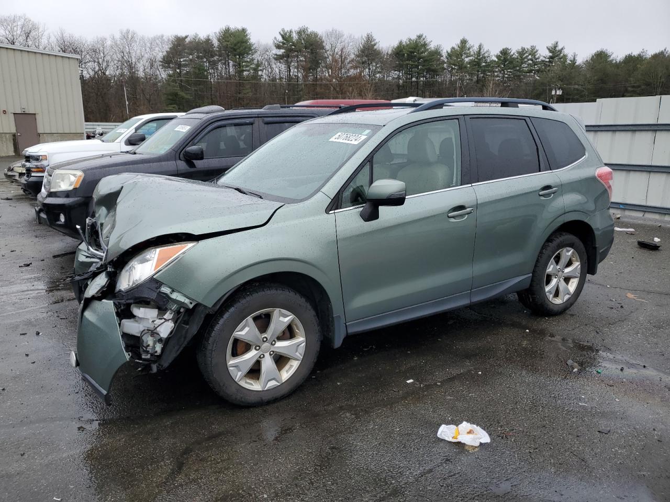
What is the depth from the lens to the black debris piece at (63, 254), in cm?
757.8
